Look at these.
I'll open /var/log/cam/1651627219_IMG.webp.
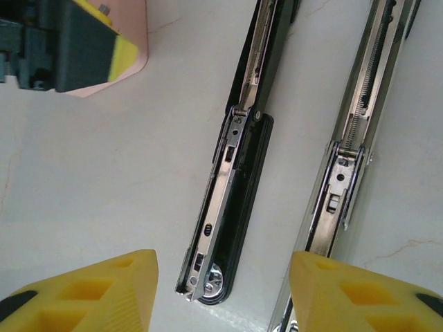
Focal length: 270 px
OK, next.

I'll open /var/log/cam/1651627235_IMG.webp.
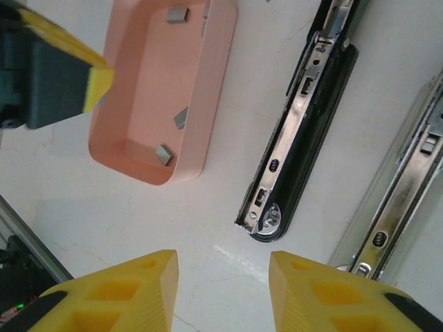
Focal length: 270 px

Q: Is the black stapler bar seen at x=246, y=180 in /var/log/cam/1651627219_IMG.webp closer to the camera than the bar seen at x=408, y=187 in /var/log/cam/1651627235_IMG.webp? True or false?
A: False
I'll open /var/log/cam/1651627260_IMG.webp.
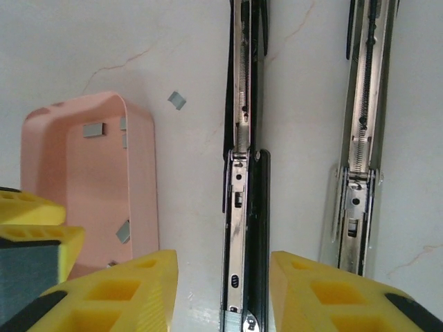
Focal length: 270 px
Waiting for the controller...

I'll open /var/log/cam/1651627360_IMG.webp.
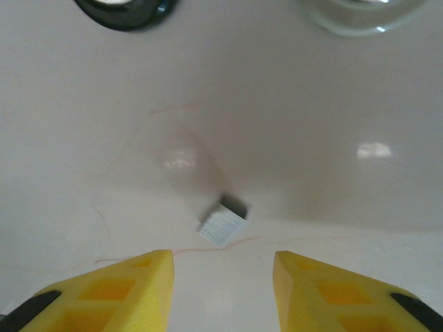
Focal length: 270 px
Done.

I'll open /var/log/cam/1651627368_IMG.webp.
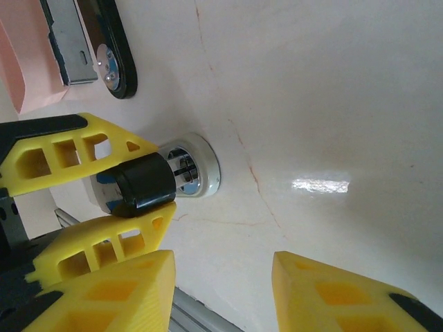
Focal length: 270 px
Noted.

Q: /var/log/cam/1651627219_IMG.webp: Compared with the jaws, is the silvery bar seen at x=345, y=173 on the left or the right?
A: right
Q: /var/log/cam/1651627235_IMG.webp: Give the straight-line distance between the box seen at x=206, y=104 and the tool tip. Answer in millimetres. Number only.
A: 155
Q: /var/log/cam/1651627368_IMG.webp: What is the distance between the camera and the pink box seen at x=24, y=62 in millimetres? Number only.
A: 201
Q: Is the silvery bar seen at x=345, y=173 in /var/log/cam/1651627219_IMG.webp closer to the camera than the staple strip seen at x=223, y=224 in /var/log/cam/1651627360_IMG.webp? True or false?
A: False
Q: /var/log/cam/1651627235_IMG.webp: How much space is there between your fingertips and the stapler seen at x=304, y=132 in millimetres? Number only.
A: 119
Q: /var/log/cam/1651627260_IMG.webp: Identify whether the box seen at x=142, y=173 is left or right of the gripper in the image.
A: left
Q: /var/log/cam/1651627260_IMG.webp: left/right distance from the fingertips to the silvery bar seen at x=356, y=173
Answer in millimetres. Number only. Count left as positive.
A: -78
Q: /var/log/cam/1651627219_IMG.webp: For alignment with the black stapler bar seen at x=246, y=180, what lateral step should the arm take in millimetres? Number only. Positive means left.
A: -17
